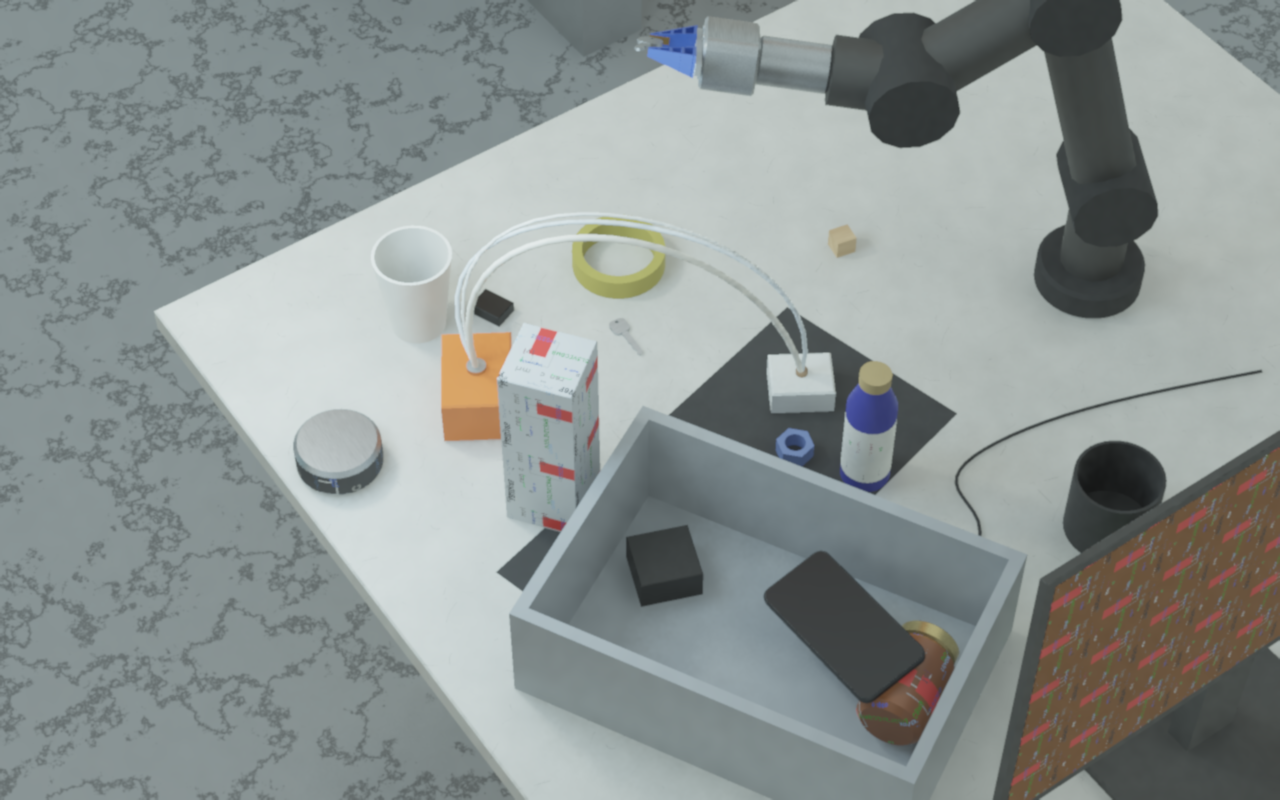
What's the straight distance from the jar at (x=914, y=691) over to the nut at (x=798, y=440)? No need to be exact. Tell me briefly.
About 0.3 metres.
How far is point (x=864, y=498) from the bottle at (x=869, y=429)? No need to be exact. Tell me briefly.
I get 0.1 metres.
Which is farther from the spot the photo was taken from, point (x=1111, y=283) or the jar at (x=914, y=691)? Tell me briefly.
That would be point (x=1111, y=283).
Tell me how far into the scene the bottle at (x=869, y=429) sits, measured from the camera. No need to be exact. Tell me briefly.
Close to 2.3 metres.
